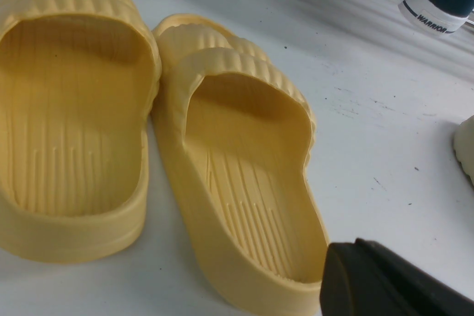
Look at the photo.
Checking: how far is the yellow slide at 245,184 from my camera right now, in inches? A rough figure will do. Around 10in.
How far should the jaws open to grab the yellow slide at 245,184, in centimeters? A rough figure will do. Around 9cm.
